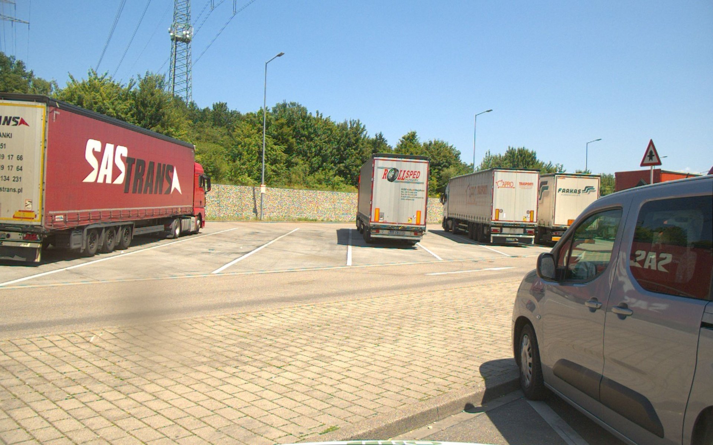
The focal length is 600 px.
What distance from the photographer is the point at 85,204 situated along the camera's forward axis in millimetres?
16783

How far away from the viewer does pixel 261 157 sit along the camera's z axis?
5225cm

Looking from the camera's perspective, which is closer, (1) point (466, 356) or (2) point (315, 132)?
(1) point (466, 356)

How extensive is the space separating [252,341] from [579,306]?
358 centimetres

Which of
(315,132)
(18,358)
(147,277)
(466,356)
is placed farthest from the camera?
(315,132)

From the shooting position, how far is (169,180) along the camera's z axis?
24205 mm

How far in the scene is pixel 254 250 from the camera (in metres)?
22.5

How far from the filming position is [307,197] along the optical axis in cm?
5241

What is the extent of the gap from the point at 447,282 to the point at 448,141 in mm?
62442

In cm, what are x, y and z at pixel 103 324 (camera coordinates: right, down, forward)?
(-348, 135, 804)

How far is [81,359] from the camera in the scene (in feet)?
18.7

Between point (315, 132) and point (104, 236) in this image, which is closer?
point (104, 236)

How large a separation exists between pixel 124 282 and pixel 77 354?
8.07 meters

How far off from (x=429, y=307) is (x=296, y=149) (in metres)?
47.6

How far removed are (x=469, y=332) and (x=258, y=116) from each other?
4922cm

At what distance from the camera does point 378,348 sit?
643 cm

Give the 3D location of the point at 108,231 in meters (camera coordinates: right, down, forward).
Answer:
(-7.89, 0.38, 18.67)

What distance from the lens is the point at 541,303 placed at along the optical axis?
5.12 meters

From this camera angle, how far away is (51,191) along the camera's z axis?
14953 millimetres

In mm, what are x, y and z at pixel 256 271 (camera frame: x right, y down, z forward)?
(-2907, 1378, 16444)

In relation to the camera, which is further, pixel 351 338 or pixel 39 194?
pixel 39 194

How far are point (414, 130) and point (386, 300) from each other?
61.6 metres

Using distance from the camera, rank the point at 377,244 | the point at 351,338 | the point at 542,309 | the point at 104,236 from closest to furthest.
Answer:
the point at 542,309
the point at 351,338
the point at 104,236
the point at 377,244
